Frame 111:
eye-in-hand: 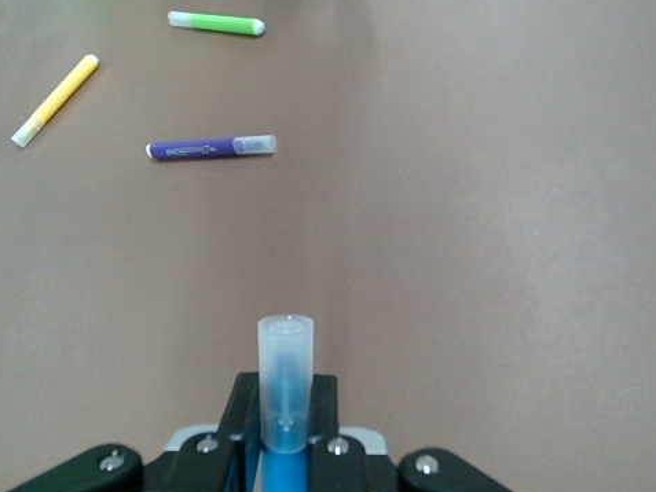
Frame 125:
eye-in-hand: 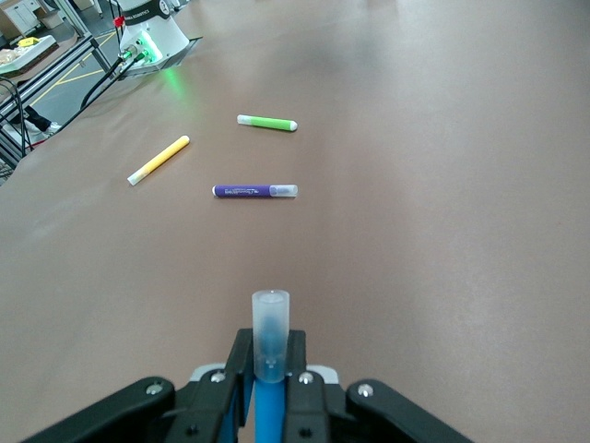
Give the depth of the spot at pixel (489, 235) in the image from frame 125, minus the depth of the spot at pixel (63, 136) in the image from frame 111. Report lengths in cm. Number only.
-22.3
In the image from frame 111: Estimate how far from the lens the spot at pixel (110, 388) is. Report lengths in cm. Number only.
40.5
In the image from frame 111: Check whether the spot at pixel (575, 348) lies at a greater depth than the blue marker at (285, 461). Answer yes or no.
Yes
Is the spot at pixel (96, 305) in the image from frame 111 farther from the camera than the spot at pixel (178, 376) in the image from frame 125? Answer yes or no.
Yes
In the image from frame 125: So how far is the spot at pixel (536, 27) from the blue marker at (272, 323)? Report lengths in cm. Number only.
69.3
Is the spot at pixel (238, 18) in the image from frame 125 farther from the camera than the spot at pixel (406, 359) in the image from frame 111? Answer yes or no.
Yes
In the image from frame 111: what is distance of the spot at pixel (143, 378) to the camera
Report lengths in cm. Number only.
40.0
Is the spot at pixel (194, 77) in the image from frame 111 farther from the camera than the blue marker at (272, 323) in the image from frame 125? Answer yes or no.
Yes
